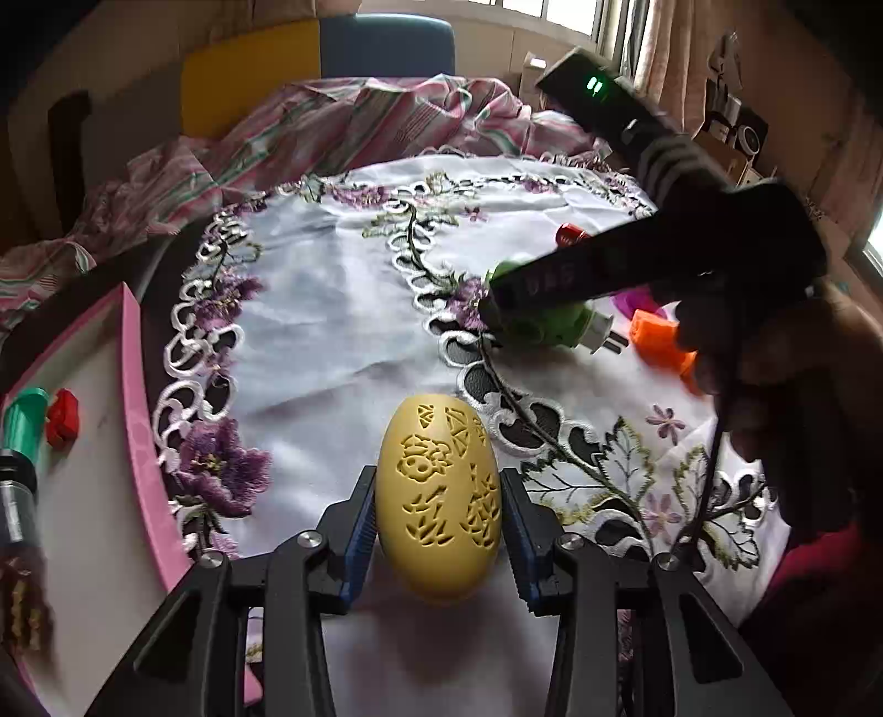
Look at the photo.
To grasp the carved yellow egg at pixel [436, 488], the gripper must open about 3.9 cm.
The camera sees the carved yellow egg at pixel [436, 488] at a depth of 9.6 cm.
